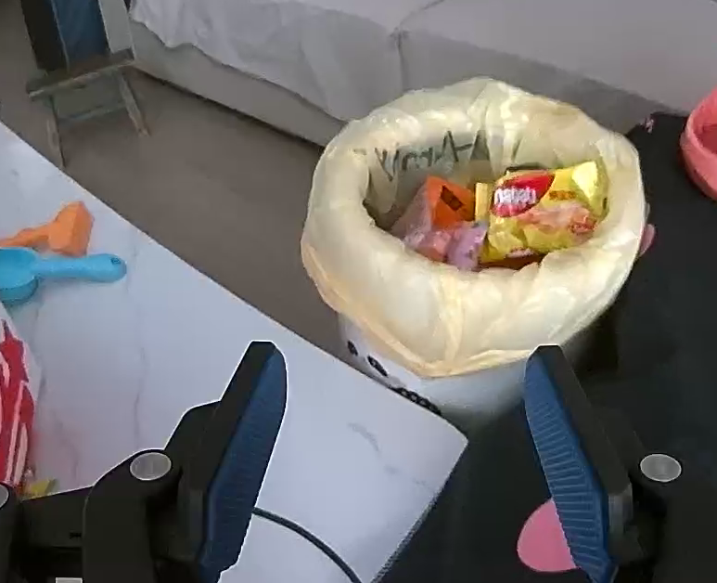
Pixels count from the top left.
how far away is pixel <234, 148> from the camera in this shot
(Unit: centimetres) Just the number. 140.0
Is the distance from the camera to pixel <9, 177> smaller than the distance from the camera to pixel <321, 37>? yes
In terms of distance from the camera, does pixel <68, 169> exceed pixel <70, 348>? yes
From pixel <248, 26>, how far is pixel <321, 37> in centimetres? Just the number. 23.4
which of pixel <248, 26> and pixel <68, 57> does the camera see from farther away pixel <68, 57>
Distance between pixel <9, 177> and pixel <234, 148> please
(Unit: centimetres) Just the number. 77.5
